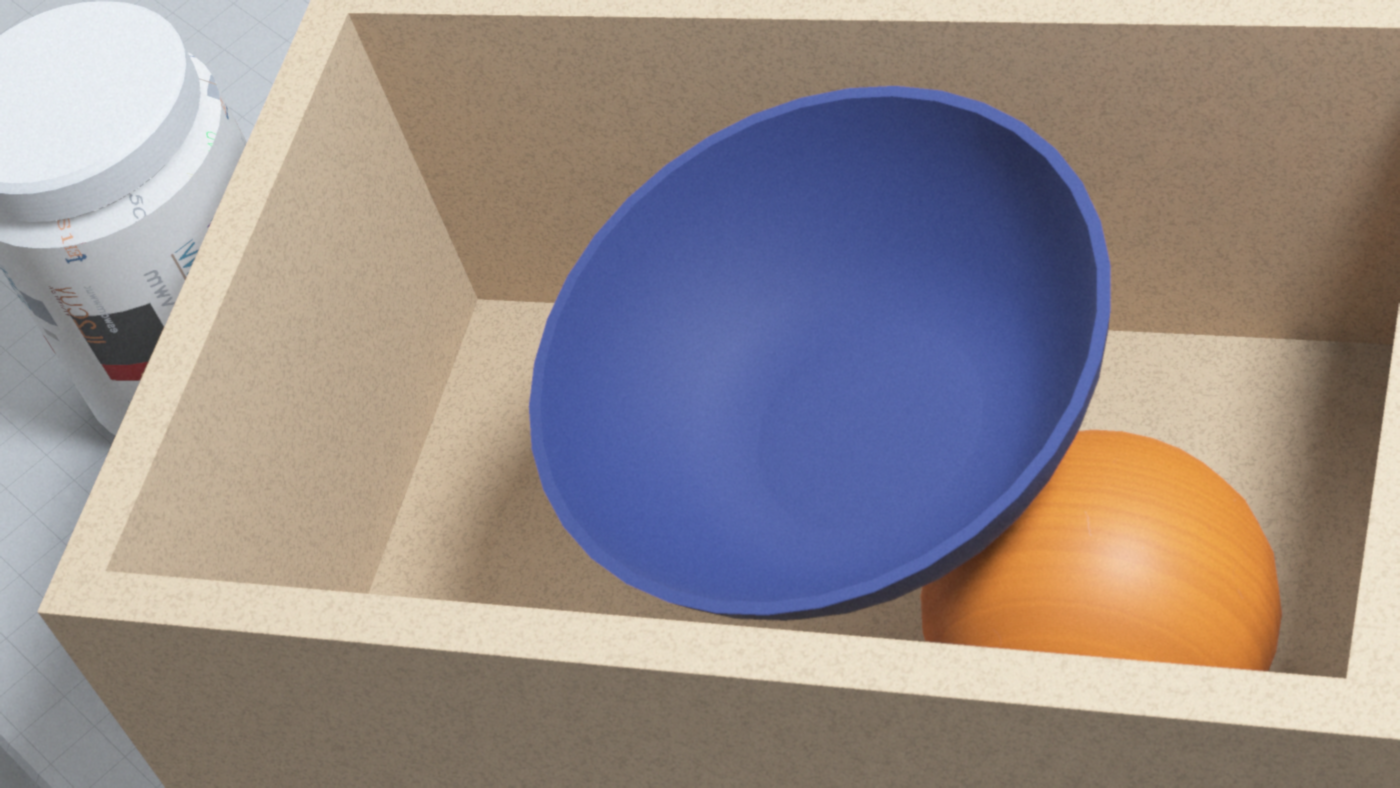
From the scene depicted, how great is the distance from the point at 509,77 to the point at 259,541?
138 millimetres

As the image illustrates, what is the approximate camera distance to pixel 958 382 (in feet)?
2.24

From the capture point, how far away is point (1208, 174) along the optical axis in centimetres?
72.3

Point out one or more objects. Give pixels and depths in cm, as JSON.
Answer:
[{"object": "bowl", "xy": [823, 355], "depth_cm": 70.2}]

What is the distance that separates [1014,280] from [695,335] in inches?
3.15

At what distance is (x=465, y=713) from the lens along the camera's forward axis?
0.64 m

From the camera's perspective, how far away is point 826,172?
27.65 inches

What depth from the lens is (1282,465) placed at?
2.437 ft

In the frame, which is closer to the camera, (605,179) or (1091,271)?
(1091,271)

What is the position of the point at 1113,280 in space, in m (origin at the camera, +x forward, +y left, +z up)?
(0.765, -0.109, 0.030)

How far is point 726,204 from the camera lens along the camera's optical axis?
2.315 ft

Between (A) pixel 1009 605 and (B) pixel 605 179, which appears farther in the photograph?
(B) pixel 605 179

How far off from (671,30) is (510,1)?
0.04 metres

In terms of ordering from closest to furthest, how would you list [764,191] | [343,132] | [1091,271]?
[1091,271]
[764,191]
[343,132]

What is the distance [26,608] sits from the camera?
2.675ft

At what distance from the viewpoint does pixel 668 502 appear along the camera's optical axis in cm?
68.4

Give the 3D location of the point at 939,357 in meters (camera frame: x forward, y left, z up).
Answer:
(0.688, -0.057, 0.009)

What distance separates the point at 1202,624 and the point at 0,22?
1.680 ft
